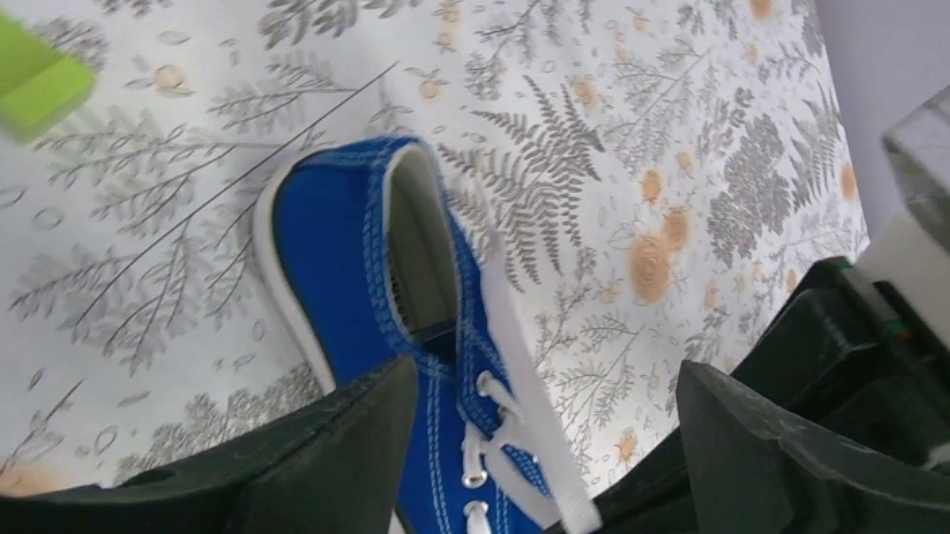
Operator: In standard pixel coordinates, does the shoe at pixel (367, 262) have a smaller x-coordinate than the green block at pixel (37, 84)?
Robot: No
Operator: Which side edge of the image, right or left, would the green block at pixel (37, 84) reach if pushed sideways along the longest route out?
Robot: Right
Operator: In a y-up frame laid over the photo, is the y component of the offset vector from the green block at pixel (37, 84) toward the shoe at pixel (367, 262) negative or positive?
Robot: Negative
